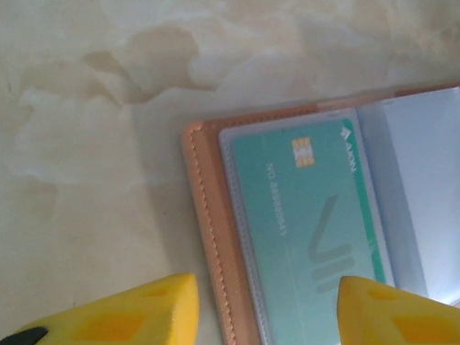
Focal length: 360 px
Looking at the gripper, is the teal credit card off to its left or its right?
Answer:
right
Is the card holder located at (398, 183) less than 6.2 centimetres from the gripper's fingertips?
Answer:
No.
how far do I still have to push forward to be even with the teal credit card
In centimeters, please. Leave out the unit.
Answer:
4
